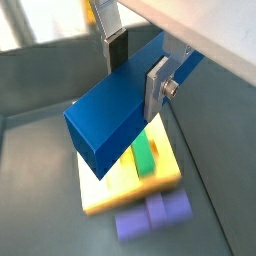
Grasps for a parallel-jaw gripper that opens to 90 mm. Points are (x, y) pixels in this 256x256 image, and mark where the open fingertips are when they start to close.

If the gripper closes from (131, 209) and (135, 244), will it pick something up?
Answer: Yes

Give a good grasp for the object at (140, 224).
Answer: [[142, 197], [152, 239]]

